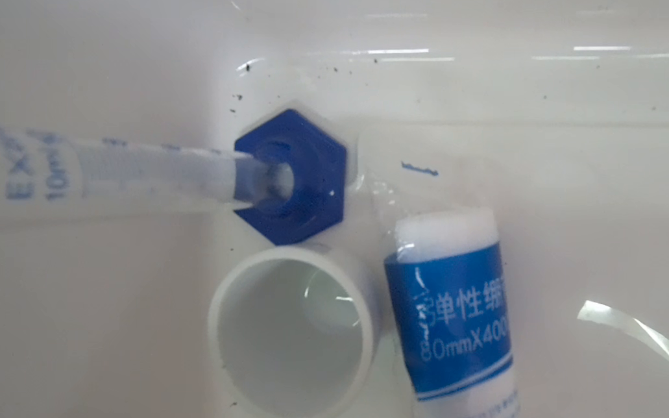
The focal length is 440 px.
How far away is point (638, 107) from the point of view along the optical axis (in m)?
0.112

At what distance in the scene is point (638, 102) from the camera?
0.368ft

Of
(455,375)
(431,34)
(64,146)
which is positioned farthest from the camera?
(431,34)

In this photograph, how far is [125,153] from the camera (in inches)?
3.66

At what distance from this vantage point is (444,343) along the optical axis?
111 mm

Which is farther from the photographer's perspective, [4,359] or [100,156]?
[4,359]

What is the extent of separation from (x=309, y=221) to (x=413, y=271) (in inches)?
1.82

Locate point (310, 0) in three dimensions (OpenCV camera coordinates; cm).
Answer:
(-0.6, -6.4, 14.8)

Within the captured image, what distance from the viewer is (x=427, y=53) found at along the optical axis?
0.436 ft

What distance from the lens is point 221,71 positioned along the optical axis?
16.2cm

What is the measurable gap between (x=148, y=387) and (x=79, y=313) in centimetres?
3.4

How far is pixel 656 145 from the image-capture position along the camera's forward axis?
0.112 meters

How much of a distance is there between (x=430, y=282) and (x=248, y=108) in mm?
87

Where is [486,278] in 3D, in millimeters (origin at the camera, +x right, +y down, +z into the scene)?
(41, 17, 111)

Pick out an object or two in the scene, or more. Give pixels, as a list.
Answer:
- blue-based clear cylinder (291, 174)
- tiny white cup (291, 333)

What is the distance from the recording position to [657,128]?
11.1 centimetres

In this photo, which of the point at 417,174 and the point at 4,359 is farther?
the point at 417,174

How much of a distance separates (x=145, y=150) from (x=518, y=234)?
10.1cm
